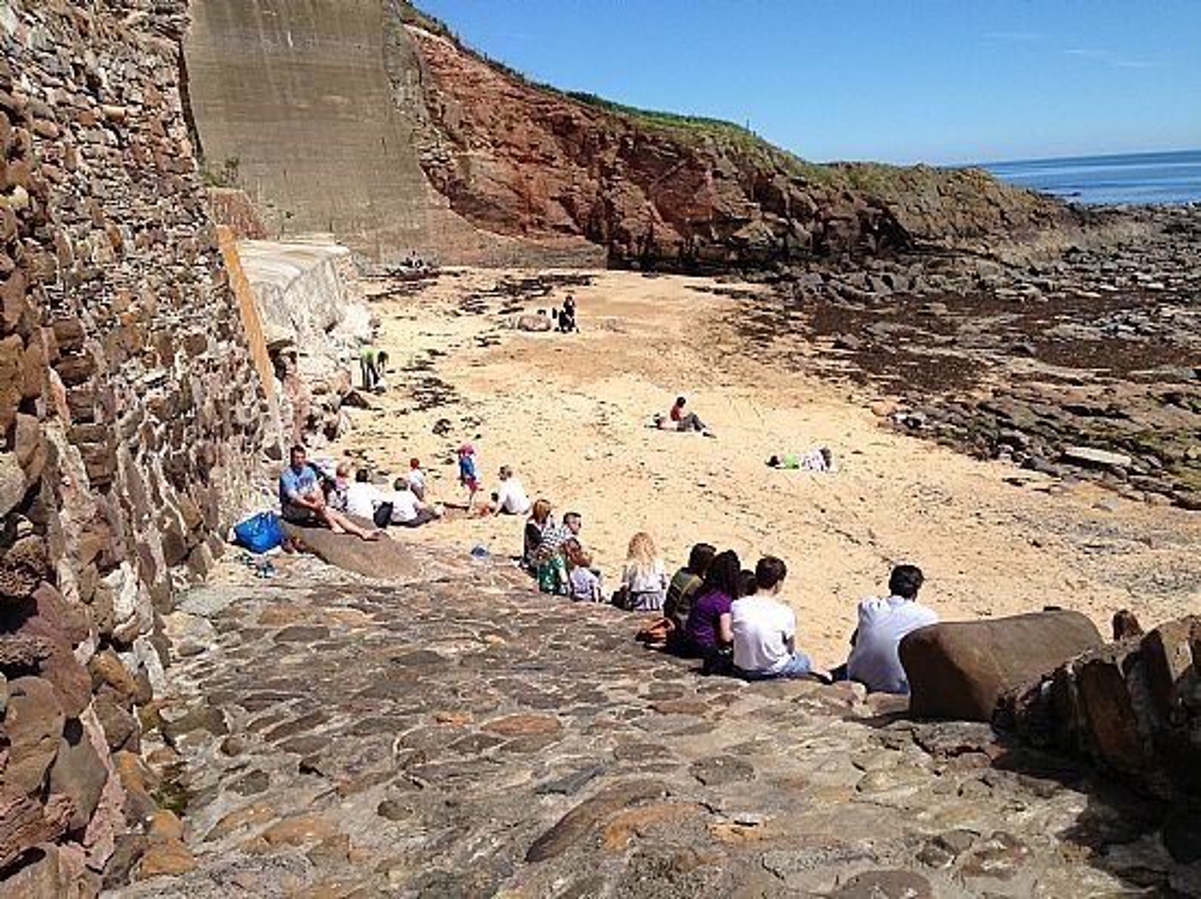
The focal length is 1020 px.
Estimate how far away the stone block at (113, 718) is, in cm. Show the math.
Edges: (106, 691), (129, 749)
True size ~ 29.0 cm
Size in the image = sqrt((129 - 106)**2 + (749 - 691)**2) = 62 px
Depth = focal length * true size / size in the image = 1020 * 29.0 / 62 = 477.1 cm
